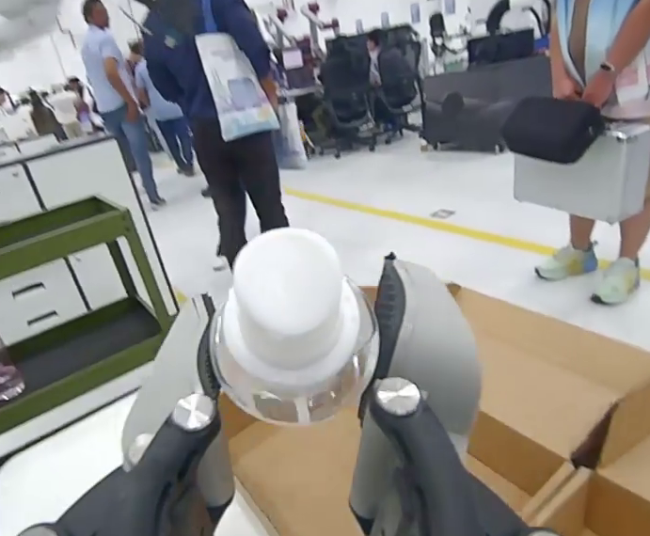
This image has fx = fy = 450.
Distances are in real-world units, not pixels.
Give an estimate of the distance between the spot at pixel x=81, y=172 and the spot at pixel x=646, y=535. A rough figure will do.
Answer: 1.9 meters
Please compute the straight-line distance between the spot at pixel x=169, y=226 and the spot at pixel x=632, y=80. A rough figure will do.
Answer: 3.0 meters
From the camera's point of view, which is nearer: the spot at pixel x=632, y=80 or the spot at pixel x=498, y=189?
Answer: The spot at pixel x=632, y=80
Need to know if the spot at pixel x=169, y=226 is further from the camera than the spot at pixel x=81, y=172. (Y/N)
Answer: Y
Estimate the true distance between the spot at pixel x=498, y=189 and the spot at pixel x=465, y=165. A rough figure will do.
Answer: 0.6 meters
